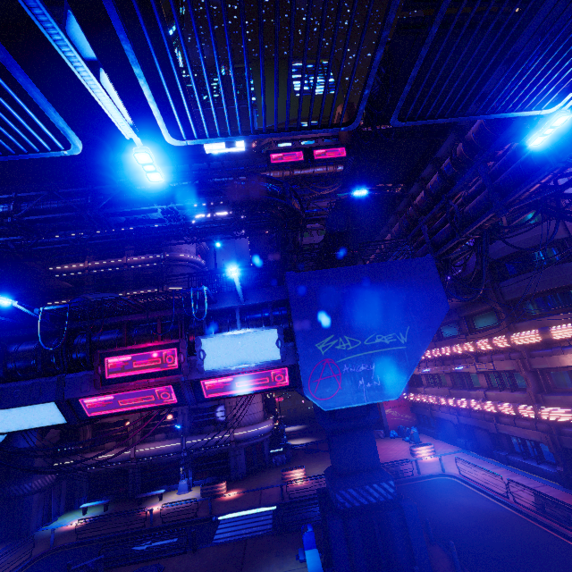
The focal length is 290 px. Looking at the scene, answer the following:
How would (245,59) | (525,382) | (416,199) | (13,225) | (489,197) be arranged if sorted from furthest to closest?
(13,225), (525,382), (416,199), (489,197), (245,59)

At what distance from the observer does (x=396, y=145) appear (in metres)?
14.4

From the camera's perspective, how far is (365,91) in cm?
391

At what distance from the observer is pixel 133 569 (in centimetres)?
1602

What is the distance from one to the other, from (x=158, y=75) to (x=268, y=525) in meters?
72.2

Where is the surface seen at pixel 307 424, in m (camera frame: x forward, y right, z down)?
(54.41, 4.17, 26.27)

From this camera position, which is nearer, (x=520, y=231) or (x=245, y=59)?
(x=245, y=59)

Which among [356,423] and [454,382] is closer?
[356,423]

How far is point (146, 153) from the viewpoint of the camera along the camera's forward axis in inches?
181

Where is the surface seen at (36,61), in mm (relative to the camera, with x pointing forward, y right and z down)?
(42719, -37312, -33574)

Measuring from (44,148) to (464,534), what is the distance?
2248cm

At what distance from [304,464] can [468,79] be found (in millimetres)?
34025

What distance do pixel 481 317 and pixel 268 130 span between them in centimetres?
2609

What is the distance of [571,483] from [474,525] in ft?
23.6

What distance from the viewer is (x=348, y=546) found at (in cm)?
1231

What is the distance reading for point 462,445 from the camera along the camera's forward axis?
27219mm

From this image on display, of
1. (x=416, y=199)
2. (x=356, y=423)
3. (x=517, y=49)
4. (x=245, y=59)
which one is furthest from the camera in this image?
(x=416, y=199)

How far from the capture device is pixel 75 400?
11.9 meters

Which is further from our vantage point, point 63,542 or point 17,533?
point 17,533

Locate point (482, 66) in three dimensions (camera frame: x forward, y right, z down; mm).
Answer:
(10867, 7454, -8337)

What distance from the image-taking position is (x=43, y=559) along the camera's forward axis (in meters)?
19.1

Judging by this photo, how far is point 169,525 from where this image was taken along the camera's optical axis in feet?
68.6

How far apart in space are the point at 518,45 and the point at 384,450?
1318 inches
